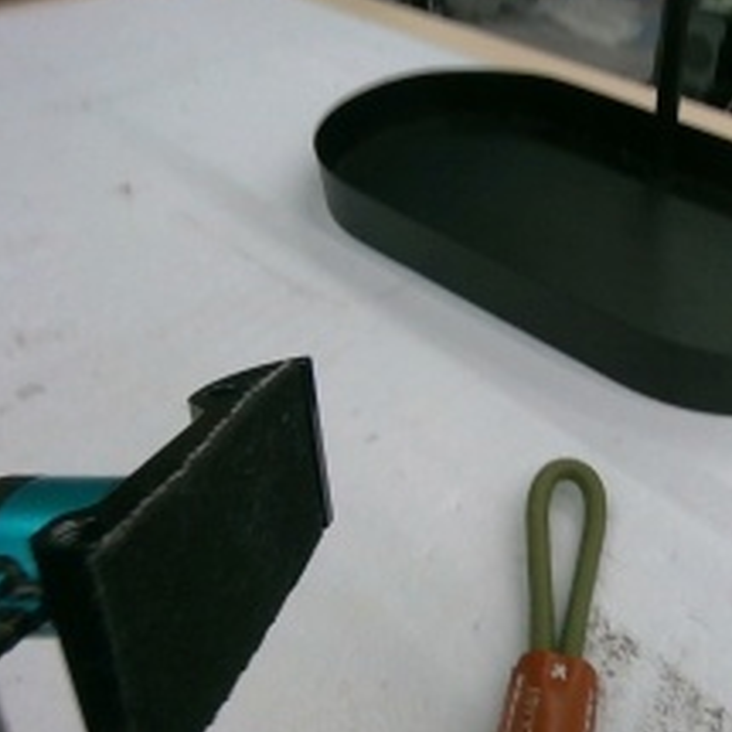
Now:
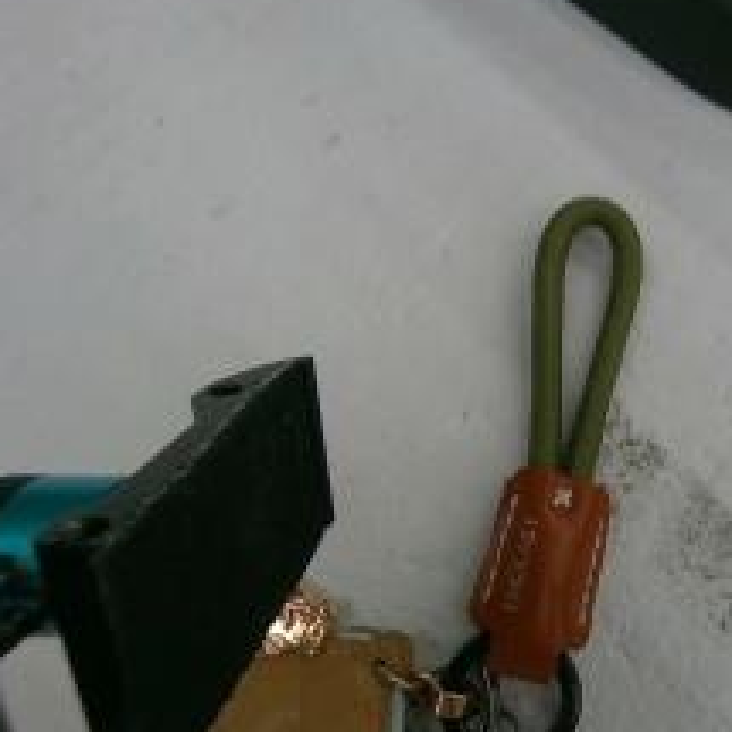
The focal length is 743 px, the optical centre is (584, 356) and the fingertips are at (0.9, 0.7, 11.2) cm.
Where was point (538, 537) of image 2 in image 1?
[541, 701]
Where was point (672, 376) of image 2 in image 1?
[638, 585]
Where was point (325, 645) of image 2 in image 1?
out of view
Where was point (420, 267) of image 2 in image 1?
[438, 519]
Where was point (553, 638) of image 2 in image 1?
out of view
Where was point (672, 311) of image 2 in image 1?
[632, 538]
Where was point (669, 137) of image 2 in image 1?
[618, 421]
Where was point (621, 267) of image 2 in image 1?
[591, 505]
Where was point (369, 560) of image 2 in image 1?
out of view
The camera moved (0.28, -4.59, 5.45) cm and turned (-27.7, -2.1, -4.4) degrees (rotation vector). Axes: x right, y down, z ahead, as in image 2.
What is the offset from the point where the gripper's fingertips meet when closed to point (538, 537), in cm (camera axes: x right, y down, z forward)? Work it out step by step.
Same point in image 1: (541, 701)
Lens distortion: small
With the camera's turn undone = (541, 701) rotated by (27.7, 2.1, 4.4) degrees = (561, 317)
Parallax in y = 317 − 537 = -220 px
Pixels from centre = 317 − 356 = -39 px
Depth = (focal length × move down − pixels from centre × move ahead) ÷ parallax = (743 × (-4.59) − (-39) × 5.45) ÷ (-220) = (-3410.37 − (-212.55)) ÷ (-220) = -3197.82 ÷ (-220) = 14.5 cm
Right of the camera = (x − centre x) × depth ÷ focal length = (538 − 584) × 14.5 ÷ 743 = -0.9 cm
Down from the camera = (y − centre y) × depth ÷ focal length = (537 − 356) × 14.5 ÷ 743 = 3.5 cm
Offset = (right, down, depth) − fingertips = (-0.9, 3.5, 14.5) − (0.9, 0.7, 11.2) = (-1.8, 2.8, 3.3) cm
Would the fingertips close on that exact spot? no
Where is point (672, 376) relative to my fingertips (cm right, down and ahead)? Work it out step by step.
Same point in image 1: (638, 585)
Lens distortion: small
With the camera's turn undone = (638, 585) rotated by (27.7, 2.1, 4.4) degrees = (661, 222)
Parallax in y = 222 − 376 = -154 px
Pixels from centre = 222 − 356 = -134 px
Depth = (focal length × move down − pixels from centre × move ahead) ÷ parallax = (743 × (-4.59) − (-134) × 5.45) ÷ (-154) = (-3410.37 − (-730.3)) ÷ (-154) = -2680.07 ÷ (-154) = 17.4 cm
Right of the camera = (x − centre x) × depth ÷ focal length = (672 − 584) × 17.4 ÷ 743 = 2.1 cm
Down from the camera = (y − centre y) × depth ÷ focal length = (376 − 356) × 17.4 ÷ 743 = 0.5 cm
Offset = (right, down, depth) − fingertips = (2.1, 0.5, 17.4) − (0.9, 0.7, 11.2) = (1.2, -0.2, 6.2) cm
Would the fingertips close on that exact spot? no
